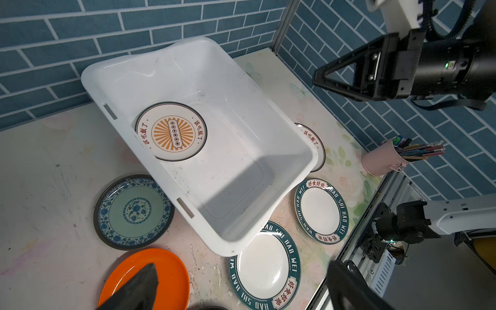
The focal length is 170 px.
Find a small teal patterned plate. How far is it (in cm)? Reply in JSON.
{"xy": [133, 214], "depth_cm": 38.0}
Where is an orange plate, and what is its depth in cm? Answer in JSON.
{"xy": [173, 289], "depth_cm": 34.4}
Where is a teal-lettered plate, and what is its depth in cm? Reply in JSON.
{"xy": [266, 267], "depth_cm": 41.1}
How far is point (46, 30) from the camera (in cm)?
32.5
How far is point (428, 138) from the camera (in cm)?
59.5
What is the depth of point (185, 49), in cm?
43.3
